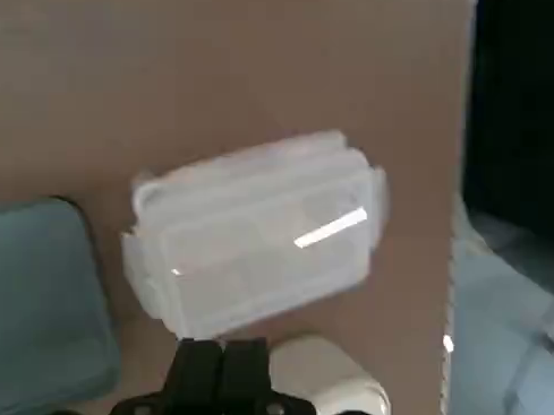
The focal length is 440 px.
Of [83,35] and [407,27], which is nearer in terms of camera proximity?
[83,35]

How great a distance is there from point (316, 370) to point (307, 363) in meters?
0.020

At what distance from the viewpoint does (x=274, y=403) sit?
0.347 feet

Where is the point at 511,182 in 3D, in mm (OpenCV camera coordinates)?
(466, -49, 898)

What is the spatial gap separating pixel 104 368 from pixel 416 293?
1.537 ft

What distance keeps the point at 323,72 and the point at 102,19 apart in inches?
10.03

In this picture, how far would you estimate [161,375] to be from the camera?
543mm

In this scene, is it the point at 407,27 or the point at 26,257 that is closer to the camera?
the point at 26,257

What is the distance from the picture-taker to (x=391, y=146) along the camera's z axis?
60.7 cm

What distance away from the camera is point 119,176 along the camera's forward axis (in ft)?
1.536

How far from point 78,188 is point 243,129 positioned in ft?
0.636

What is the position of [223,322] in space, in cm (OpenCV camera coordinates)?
(-5.4, 11.7, 43.7)

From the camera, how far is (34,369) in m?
0.470

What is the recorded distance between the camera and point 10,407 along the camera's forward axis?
1.537 ft

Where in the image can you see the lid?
(248,221)

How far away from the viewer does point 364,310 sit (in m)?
0.658

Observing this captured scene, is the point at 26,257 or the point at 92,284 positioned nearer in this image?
the point at 26,257

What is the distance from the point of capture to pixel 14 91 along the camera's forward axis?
1.344 ft
